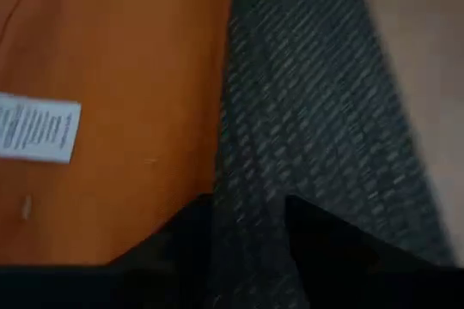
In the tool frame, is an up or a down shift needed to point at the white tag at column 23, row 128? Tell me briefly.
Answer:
It's up.
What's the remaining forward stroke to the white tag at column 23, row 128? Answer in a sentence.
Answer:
Along the gripper's pointing direction, the white tag at column 23, row 128 lies ahead of the fingertips by 24mm.
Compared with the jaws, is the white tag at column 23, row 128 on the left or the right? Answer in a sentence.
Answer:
To center on the white tag at column 23, row 128, the arm must translate left.
